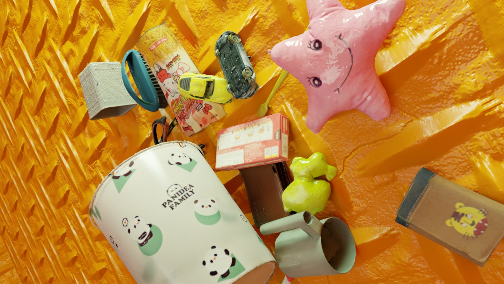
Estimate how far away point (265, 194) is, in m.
0.621
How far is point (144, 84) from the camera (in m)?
0.741
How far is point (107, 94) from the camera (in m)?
0.811
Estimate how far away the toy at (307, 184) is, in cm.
56.8
